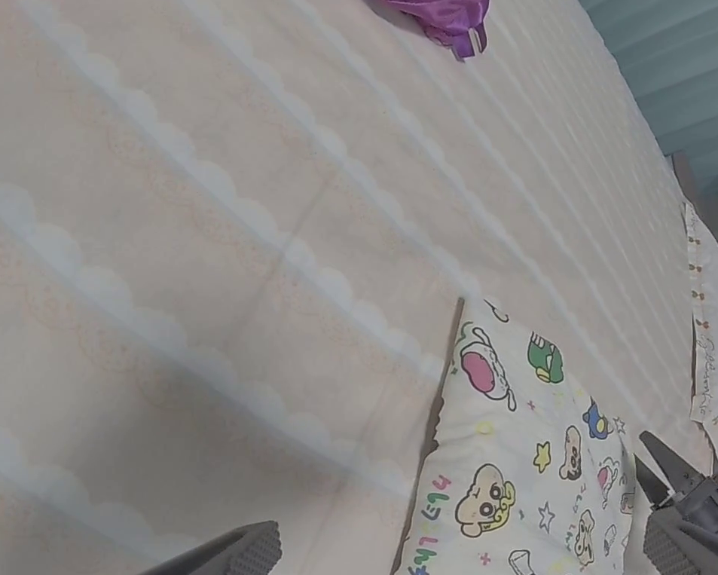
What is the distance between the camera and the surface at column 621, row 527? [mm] 304
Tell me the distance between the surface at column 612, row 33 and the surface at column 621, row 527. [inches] 60.7
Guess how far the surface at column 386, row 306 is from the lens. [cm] 24.5
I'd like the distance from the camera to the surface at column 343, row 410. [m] 0.210
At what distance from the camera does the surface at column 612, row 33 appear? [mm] 1081
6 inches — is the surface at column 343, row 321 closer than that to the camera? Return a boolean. false
